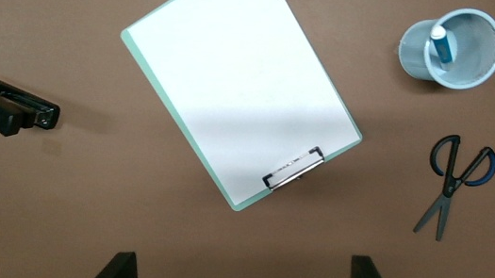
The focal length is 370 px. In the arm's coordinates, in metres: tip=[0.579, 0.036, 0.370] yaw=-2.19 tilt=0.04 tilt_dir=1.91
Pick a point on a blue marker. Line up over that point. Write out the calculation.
Blue marker: pixel (441, 45)
Going straight down, the gripper lands at: (267, 134)
Offset right in the image ≈ 0.204 m
Offset up in the image ≈ 0.116 m
Image right, in the arm's axes = (cos(yaw), sin(yaw)) = (cos(-2.19), sin(-2.19)) = (-0.580, -0.814)
Image up, in the arm's axes = (-sin(yaw), cos(yaw)) = (0.814, -0.580)
Move = offset right × image right + offset up × image up = 0.204 × (-0.580, -0.814) + 0.116 × (0.814, -0.580) = (-0.024, -0.233) m
Goal = tip + move = (0.579, 0.036) + (-0.024, -0.233) = (0.555, -0.197) m
Distance to move = √((-0.024)² + (-0.233)²) = 0.234 m
Lined up to begin with (within 0.02 m)? 0.234 ≥ 0.02, so no
